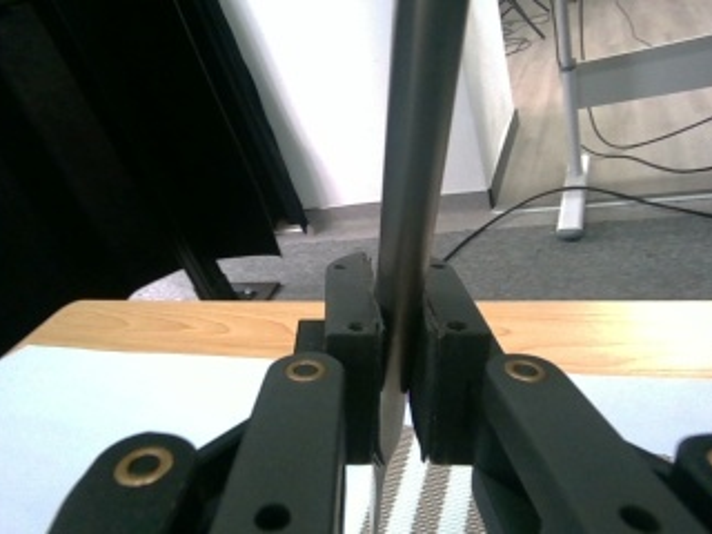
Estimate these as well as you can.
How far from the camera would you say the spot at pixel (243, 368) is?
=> 0.347 m
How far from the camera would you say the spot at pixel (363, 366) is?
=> 0.080 m
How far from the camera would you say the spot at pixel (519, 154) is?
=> 2.055 m
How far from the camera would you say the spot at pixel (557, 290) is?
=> 1.290 m
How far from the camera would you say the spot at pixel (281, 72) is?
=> 1.754 m
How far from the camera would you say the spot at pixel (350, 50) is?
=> 1.624 m
